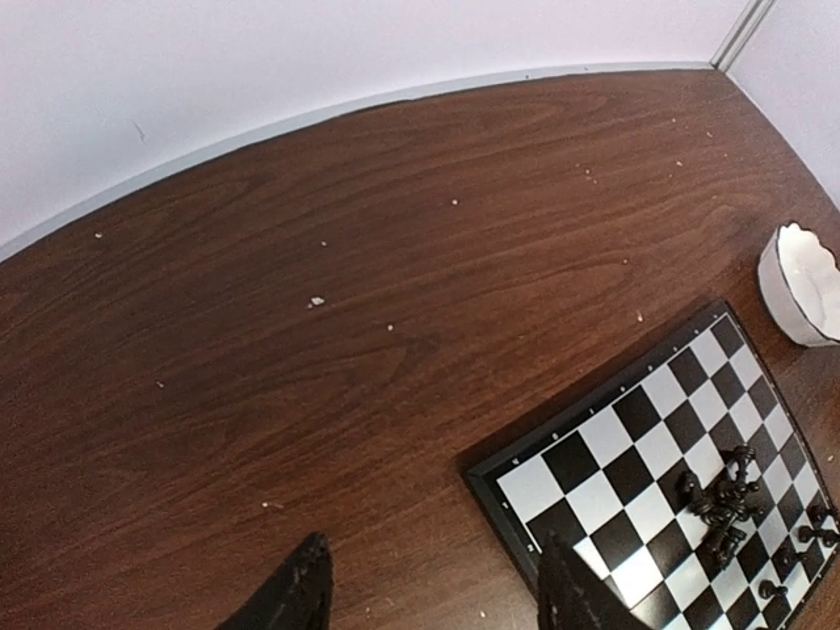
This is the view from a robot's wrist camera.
Question: Vertical misalignment, gripper frame, to the pawn at pixel (768,589): how much and which way, in inches? Roughly is fine. Leave out the unit. Count up as positive.
Answer: -8

Question: Along the approach axis only, how far from the fingertips to the board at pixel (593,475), in inches? Roughly is fine. Leave out the unit.
Answer: 5

Question: Is the pawn at pixel (768,589) sitting left or right of the fingertips?
Answer: right

Question: Please say whether the board lies to the right of the robot's hand.
Answer: yep

Question: By how much should the gripper move forward to bring its tips level with the pawn at pixel (768,589), in inches? Roughly is fine. Leave out the unit.
Answer: 3

